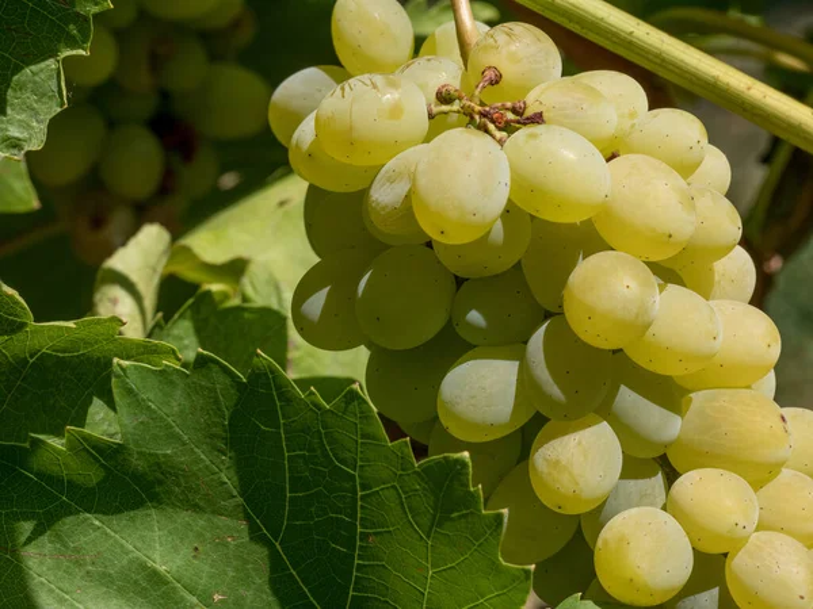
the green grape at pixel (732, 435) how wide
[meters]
Looks like 0.020 m.

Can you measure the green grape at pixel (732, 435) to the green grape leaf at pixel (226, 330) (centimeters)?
Close to 12.9 cm.

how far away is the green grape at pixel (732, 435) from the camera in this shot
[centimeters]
Around 28.4 cm.

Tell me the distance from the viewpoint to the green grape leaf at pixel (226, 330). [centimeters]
36.1 cm from the camera.

